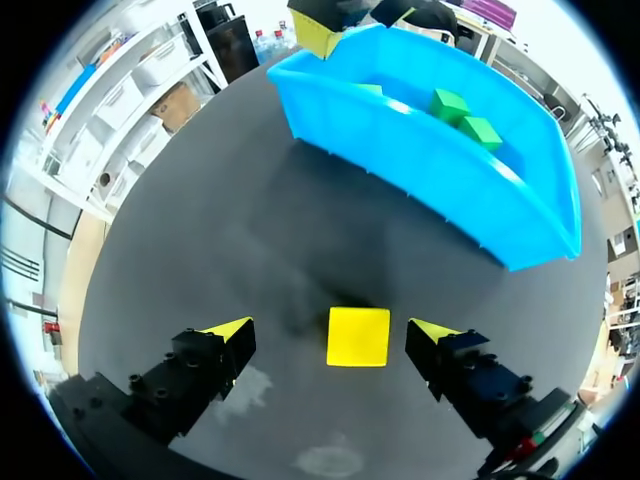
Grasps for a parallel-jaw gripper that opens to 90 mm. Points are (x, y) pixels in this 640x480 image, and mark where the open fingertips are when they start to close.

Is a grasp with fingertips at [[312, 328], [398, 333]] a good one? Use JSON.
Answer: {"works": true}

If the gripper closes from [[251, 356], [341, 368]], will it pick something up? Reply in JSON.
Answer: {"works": false, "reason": "finger_hits_object"}

